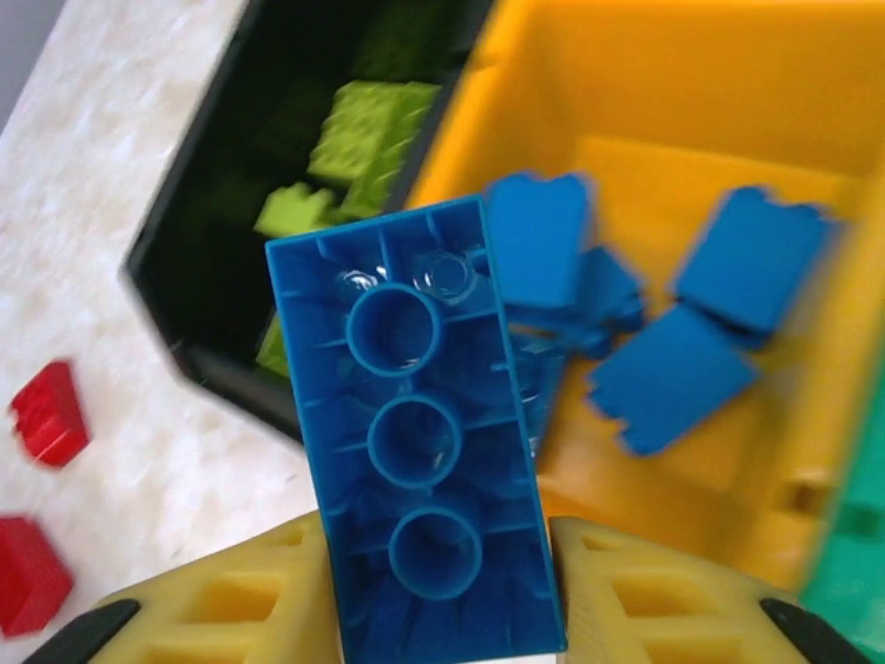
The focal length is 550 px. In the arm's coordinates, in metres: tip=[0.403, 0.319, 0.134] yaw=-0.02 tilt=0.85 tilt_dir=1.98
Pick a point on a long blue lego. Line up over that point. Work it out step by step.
Long blue lego: at (422, 430)
Spot straight below the gripper: (446, 543)
Gap right in the picture ≈ 0.003 m
Gap up in the picture ≈ 0.017 m
Picture right, in the arm's axes = (cos(yaw), sin(yaw)) = (cos(-0.02), sin(-0.02)) = (1.000, -0.020)
Picture up, in the arm's axes = (-sin(yaw), cos(yaw)) = (0.020, 1.000)
Move = gap right × picture right + gap up × picture up = 0.003 × (1.000, -0.020) + 0.017 × (0.020, 1.000) = (0.003, 0.017) m
Goal = tip + move = (0.403, 0.319) + (0.003, 0.017) = (0.406, 0.336) m
Distance to move = √(0.003² + 0.017²) = 0.017 m
Lined up to begin with (within 0.02 m)? 0.017 < 0.02, so yes
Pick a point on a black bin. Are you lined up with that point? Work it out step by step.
Black bin: at (168, 249)
Spot straight below the gripper: (446, 543)
Gap right in the picture ≈ -0.143 m
Gap up in the picture ≈ 0.106 m
Picture right, in the arm's axes = (cos(yaw), sin(yaw)) = (cos(-0.02), sin(-0.02)) = (1.000, -0.020)
Picture up, in the arm's axes = (-sin(yaw), cos(yaw)) = (0.020, 1.000)
Move = gap right × picture right + gap up × picture up = -0.143 × (1.000, -0.020) + 0.106 × (0.020, 1.000) = (-0.141, 0.109) m
Goal = tip + move = (0.403, 0.319) + (-0.141, 0.109) = (0.262, 0.428) m
Distance to move = √((-0.141)² + 0.109²) = 0.178 m
Lined up (within 0.02 m)? 0.178 ≥ 0.02, so no
